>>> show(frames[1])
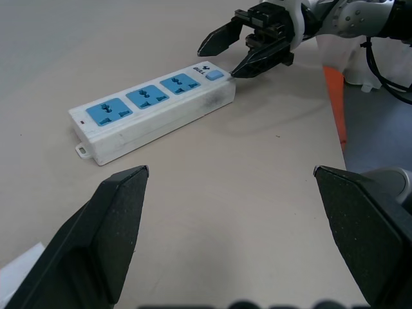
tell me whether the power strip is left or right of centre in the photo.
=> Left
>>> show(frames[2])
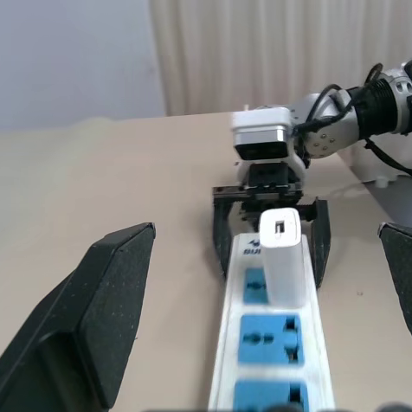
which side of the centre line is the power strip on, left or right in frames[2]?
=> Right
